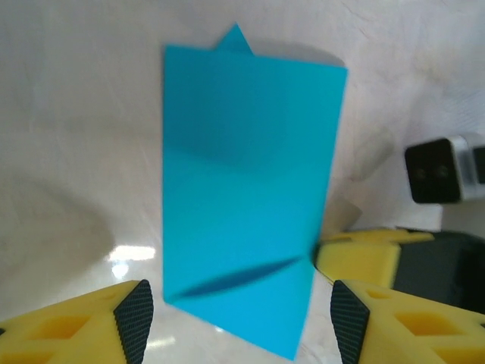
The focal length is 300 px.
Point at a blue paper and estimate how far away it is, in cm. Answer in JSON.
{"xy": [251, 120], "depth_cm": 11.8}
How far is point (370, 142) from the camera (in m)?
0.185
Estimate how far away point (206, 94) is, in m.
0.102
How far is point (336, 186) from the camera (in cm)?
17.8
